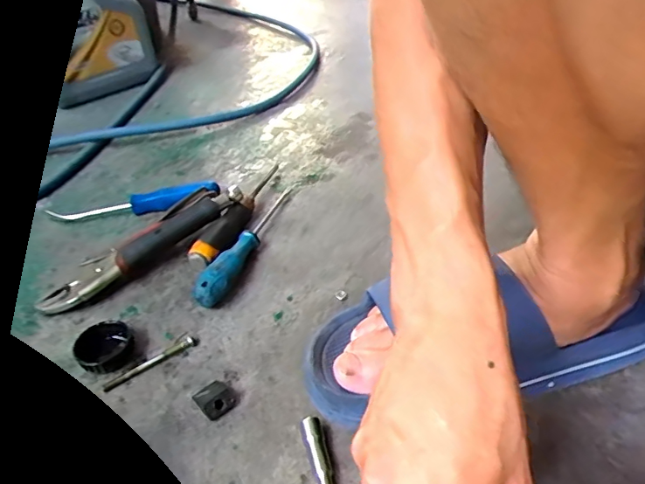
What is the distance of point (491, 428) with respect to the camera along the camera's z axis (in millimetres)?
223

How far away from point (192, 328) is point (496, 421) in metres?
0.282

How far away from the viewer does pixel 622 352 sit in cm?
36.1

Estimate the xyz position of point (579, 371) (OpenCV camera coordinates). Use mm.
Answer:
(184, 93, 357)

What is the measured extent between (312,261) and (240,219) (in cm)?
9.9

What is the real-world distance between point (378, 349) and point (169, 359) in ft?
0.576

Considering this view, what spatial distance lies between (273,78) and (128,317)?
0.571 m

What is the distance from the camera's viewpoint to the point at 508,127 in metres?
0.227

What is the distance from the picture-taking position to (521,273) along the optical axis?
0.339 meters

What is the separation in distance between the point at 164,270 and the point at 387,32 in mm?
320

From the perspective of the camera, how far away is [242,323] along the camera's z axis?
17.07 inches

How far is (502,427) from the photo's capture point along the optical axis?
226 mm

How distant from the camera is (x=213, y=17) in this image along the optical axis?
120.1cm

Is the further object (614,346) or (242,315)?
(242,315)

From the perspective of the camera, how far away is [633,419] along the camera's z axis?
33.9cm

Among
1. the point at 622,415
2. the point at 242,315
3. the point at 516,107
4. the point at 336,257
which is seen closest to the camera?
the point at 516,107

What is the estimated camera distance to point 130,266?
47.5 cm

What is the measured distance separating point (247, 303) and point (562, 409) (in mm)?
263

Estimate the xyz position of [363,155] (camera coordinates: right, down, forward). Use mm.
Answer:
(53, -111, 646)

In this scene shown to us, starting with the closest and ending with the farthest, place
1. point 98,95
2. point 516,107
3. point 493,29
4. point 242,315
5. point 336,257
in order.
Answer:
point 493,29, point 516,107, point 242,315, point 336,257, point 98,95

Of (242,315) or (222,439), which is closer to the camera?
(222,439)

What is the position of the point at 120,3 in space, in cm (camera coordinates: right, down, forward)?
(-34.9, -41.2, 86.2)

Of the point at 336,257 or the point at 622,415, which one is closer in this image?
the point at 622,415
